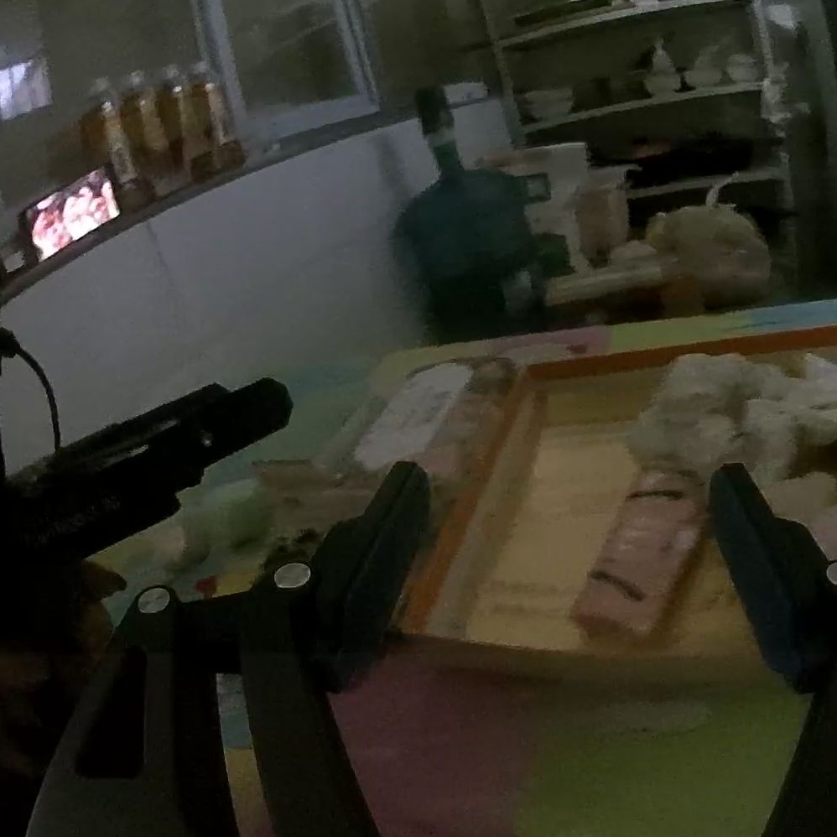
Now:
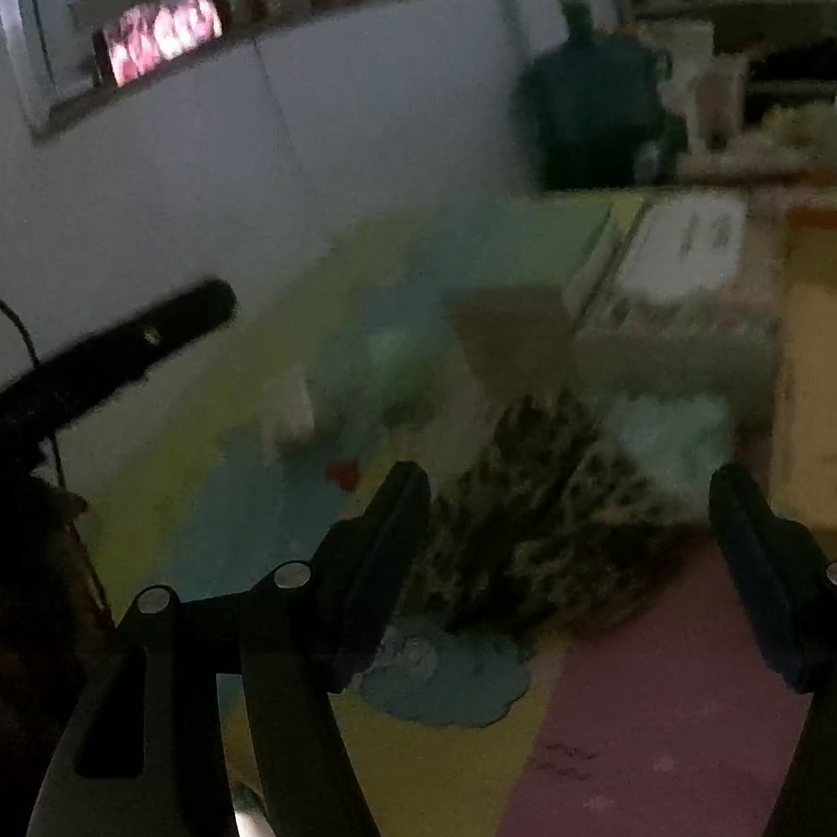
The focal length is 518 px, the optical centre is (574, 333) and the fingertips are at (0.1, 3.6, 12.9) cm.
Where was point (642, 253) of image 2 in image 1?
[379, 424]
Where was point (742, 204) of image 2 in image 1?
[470, 373]
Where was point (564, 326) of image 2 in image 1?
[321, 483]
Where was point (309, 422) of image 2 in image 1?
[182, 547]
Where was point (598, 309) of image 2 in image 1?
[336, 473]
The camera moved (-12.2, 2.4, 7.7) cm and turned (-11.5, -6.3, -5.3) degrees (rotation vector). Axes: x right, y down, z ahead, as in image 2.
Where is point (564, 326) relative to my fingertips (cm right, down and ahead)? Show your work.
In image 1: (321, 483)
Lens distortion: too large to triangulate
Depth by eye ~ 22.8 cm
Right of the camera = (x - centre x) * depth / focal length = (564 - 574) * 22.8 / 518 = -0.4 cm
Down from the camera = (y - centre y) * depth / focal length = (326 - 333) * 22.8 / 518 = -0.3 cm
From the fingertips = (right, down, depth) - fingertips = (-0.4, -0.3, 22.8) - (0.1, 3.6, 12.9) = (-0.5, -3.9, 9.9) cm
If I closed now, would that point be between the fingertips? no
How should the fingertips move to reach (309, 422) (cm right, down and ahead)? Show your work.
In image 1: (182, 547)
Lens distortion: too large to triangulate
Depth by eye ~ 24.1 cm
Right of the camera ~ -13.8 cm
Down from the camera ~ 4.6 cm
From the fingertips = (right, down, depth) - fingertips = (-13.8, 4.6, 24.1) - (0.1, 3.6, 12.9) = (-13.9, 1.0, 11.2) cm
If I closed now, would that point be between the fingertips? no
